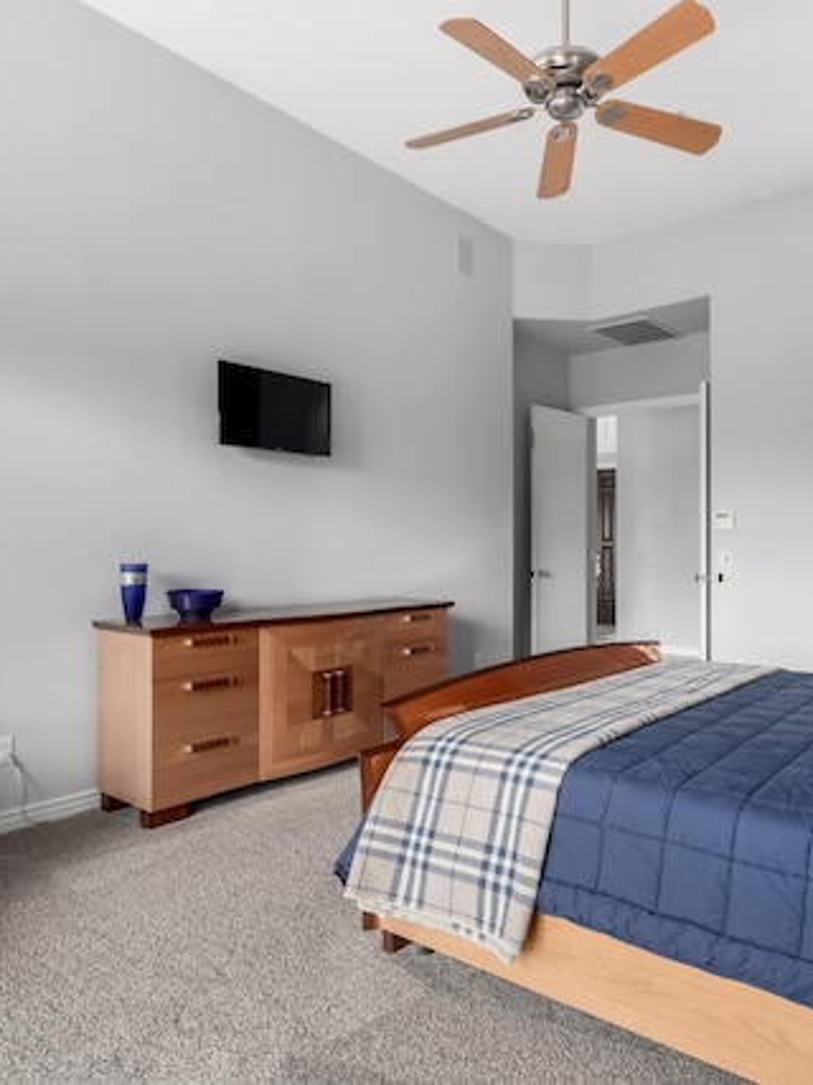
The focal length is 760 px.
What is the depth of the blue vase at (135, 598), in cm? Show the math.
Edge pixels: (133, 562), (133, 626)
Physical span ≈ 25.7 cm
Span in the image = 626 − 562 = 64 px
Depth = focal length × physical span ÷ span in the image = 760 × 25.7 ÷ 64 = 305.2 cm
